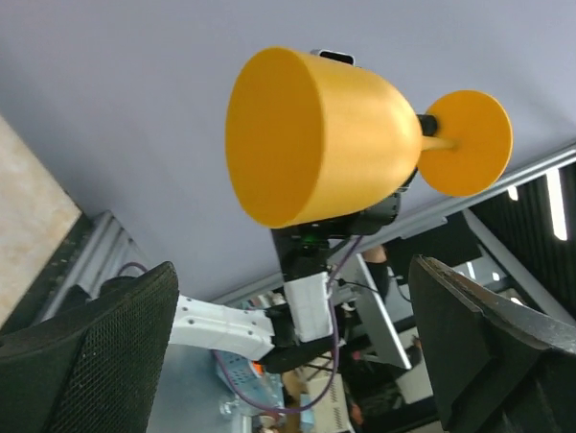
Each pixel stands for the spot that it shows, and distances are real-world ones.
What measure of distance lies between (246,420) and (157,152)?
65.8 centimetres

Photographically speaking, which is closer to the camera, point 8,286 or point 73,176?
point 8,286

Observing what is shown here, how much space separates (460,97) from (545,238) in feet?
12.027

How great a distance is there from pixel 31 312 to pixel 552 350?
617mm

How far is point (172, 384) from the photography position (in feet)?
2.539

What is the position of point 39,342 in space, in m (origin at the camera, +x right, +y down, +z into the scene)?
(-0.047, 0.024, 0.078)

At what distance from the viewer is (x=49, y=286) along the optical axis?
1.944ft

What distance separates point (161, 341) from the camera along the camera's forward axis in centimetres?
12.9

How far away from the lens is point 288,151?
0.182m

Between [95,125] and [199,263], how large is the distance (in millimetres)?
346

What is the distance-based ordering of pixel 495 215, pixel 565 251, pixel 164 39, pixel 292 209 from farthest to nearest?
pixel 495 215
pixel 565 251
pixel 164 39
pixel 292 209

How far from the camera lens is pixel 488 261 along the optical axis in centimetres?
407.3

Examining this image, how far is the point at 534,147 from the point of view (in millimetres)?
811

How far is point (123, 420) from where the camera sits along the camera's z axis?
0.102 m

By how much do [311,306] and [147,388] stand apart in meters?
0.474

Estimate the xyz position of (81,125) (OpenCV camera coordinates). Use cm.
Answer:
(-36.4, -16.1, 73.6)

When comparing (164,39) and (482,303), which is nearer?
(482,303)

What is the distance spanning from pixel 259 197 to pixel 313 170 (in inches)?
1.72

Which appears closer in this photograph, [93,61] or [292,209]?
[292,209]

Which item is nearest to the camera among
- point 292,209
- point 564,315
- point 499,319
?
point 499,319

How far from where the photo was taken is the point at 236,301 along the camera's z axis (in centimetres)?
94.5

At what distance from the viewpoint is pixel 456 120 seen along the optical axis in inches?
11.17

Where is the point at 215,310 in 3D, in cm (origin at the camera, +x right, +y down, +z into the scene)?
(-10.4, 13.4, 59.5)
